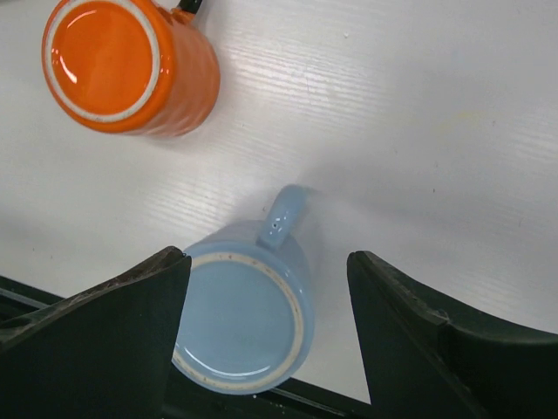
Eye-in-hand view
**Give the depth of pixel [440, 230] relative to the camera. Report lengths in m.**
0.284

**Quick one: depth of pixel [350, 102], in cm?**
27.3

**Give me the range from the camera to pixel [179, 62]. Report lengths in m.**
0.209

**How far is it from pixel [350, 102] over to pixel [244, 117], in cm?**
8.0

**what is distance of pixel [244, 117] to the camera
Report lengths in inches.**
11.2

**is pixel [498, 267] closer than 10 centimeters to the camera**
no

